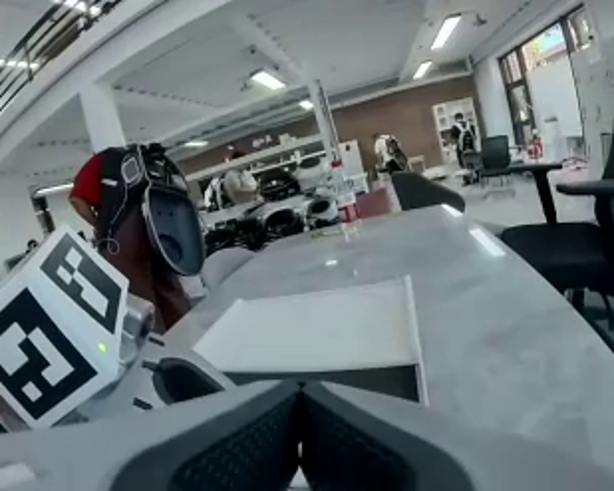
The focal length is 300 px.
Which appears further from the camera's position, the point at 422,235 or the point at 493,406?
the point at 422,235

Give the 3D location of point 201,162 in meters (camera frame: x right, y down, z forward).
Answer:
(-1.769, -1.395, 4.771)

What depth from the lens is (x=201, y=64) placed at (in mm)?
3242

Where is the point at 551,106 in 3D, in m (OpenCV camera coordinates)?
(3.534, -1.992, 3.371)

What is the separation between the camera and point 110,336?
13.5 centimetres

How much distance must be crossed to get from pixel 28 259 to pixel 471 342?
399 millimetres

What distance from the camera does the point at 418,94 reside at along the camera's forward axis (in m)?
4.615

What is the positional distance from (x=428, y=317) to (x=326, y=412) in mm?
352

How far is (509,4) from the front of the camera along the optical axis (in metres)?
2.928

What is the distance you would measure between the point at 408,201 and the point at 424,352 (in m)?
1.159

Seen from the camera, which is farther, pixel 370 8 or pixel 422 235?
pixel 370 8

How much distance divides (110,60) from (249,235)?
84.10 inches

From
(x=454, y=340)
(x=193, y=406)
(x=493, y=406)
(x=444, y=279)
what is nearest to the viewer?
(x=193, y=406)

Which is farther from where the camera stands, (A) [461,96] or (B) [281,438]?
(A) [461,96]

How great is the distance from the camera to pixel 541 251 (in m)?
0.898

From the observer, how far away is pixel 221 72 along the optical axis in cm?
363.2

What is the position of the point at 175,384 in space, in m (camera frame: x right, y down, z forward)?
(-0.097, 0.104, 0.202)

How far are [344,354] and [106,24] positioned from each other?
3.295 m

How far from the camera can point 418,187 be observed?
4.188ft

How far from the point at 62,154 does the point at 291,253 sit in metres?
4.703

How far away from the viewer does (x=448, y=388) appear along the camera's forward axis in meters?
0.268

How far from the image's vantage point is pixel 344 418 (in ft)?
0.263

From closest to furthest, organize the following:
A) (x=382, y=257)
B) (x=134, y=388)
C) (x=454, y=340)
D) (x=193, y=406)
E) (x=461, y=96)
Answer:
1. (x=193, y=406)
2. (x=134, y=388)
3. (x=454, y=340)
4. (x=382, y=257)
5. (x=461, y=96)
